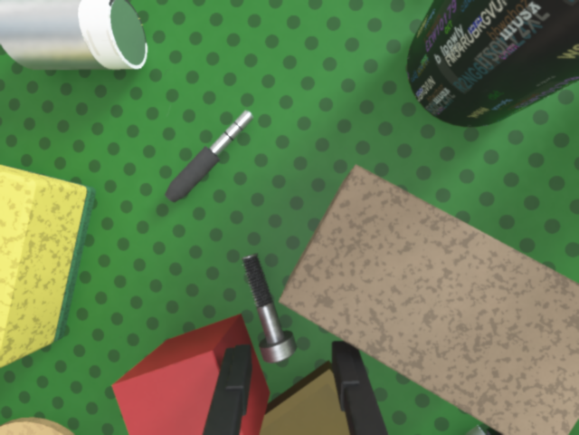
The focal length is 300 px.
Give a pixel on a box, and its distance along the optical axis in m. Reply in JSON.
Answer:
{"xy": [443, 306], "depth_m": 0.107}

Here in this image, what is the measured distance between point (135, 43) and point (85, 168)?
77 mm

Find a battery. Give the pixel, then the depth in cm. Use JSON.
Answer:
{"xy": [72, 33], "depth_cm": 14.4}

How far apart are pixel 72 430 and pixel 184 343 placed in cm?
10.5

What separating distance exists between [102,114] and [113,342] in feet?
0.443

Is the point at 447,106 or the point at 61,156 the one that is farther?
the point at 61,156

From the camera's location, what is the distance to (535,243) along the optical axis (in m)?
0.154

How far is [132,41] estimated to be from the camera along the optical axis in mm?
159

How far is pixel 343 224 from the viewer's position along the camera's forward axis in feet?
0.360

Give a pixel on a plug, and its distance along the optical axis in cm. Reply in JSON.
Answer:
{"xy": [205, 160], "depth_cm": 15.9}

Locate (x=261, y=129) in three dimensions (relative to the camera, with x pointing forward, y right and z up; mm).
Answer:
(167, -16, 50)

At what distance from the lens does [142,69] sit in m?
0.173

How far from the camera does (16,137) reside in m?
0.181

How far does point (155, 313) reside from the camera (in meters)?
0.173

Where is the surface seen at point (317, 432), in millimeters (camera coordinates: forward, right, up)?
(162, 16, -118)

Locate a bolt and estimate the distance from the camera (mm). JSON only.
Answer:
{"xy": [270, 323], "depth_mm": 153}

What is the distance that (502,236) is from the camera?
0.155 m

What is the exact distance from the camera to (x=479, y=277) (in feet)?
0.346

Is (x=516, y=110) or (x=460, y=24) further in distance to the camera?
(x=516, y=110)

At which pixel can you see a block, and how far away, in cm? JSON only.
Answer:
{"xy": [187, 382], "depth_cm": 12.2}

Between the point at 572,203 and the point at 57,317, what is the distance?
0.286 m

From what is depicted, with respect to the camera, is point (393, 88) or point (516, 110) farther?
point (393, 88)
